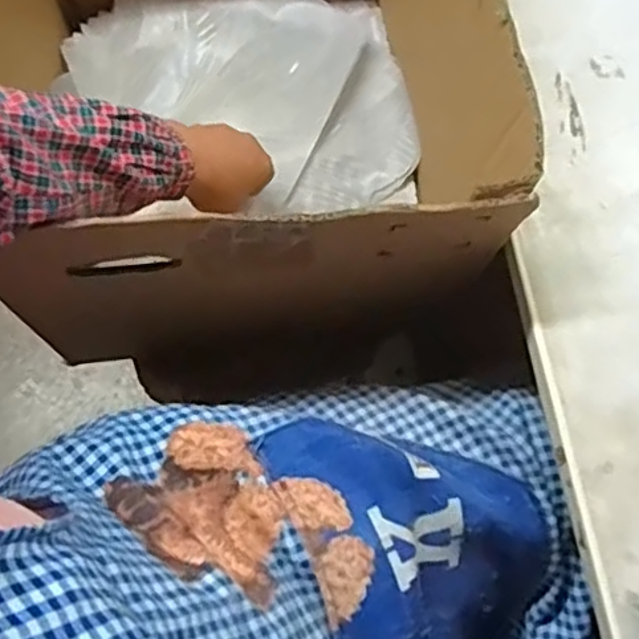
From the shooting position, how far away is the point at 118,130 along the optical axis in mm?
429

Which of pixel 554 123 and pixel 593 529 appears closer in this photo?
pixel 593 529

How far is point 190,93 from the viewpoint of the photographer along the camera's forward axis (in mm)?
690

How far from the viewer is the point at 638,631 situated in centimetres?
43.3

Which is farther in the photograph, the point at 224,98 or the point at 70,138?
the point at 224,98

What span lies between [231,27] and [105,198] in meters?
0.366

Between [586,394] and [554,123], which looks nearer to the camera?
[586,394]

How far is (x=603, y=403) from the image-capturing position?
47.2 centimetres

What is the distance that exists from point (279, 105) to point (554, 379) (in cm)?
36.3

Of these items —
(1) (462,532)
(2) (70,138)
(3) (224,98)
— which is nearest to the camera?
(2) (70,138)

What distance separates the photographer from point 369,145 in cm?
70.0

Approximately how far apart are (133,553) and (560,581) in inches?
12.17

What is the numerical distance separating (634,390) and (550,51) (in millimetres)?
246

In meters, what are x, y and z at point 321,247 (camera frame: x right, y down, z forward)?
(0.001, -0.044, 0.449)

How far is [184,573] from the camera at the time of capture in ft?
1.245

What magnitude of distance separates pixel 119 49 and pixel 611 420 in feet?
1.806

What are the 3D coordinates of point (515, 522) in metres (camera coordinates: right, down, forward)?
(0.118, 0.121, 0.492)

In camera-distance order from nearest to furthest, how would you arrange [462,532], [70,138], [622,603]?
[70,138], [622,603], [462,532]

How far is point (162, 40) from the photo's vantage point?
28.12 inches

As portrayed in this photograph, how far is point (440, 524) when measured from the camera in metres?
0.481

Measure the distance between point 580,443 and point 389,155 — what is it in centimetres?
33.4

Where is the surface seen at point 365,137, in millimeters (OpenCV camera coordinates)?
(43, -175, 703)

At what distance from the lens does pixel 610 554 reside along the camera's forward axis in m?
0.446
